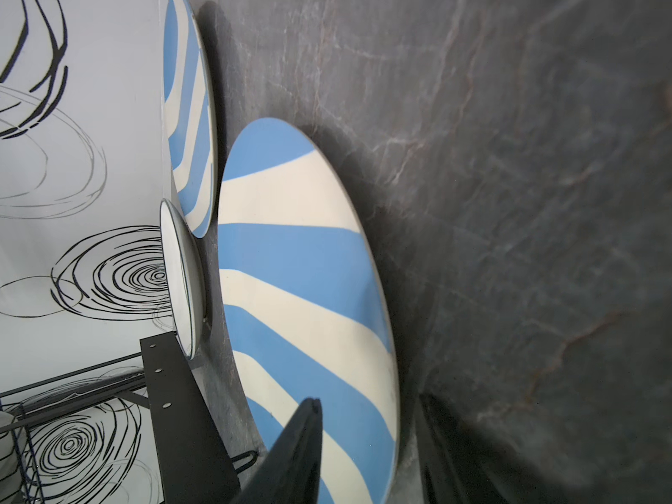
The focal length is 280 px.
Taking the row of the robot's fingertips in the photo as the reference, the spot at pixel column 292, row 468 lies below it.
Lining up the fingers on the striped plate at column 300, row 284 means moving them 1.4 in left and 0.4 in up.
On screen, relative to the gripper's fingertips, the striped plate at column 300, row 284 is higher.
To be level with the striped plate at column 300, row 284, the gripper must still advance 2.2 in.
